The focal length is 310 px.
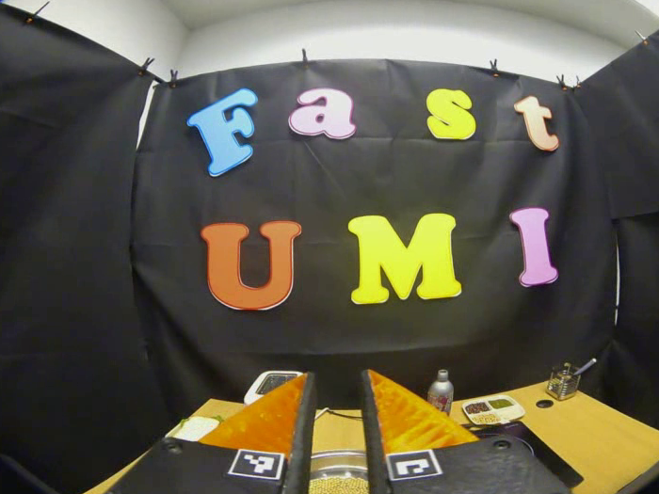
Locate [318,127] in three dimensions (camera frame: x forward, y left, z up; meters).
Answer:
(0.923, 0.040, 0.447)

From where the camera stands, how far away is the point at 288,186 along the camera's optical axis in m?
0.89

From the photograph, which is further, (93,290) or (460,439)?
(93,290)

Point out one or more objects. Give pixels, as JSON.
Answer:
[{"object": "pot", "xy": [339, 491]}, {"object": "table", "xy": [593, 432]}]

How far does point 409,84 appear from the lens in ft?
3.06

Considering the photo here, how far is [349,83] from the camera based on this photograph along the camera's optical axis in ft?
3.06

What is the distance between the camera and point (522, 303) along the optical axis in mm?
809

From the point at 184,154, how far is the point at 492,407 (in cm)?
126.0

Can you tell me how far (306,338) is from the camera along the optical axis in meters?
0.84

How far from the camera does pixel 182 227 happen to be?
0.87 metres

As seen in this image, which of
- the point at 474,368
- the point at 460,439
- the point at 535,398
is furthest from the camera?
the point at 474,368

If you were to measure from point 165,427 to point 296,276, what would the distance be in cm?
80.1

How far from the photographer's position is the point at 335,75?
93.2cm

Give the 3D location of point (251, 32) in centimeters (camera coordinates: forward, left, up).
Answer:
(119.1, 44.3, 130.5)

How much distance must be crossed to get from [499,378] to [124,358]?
48.20 inches

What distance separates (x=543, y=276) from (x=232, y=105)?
1251mm

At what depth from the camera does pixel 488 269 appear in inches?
33.55

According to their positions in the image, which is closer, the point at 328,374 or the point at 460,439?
the point at 460,439
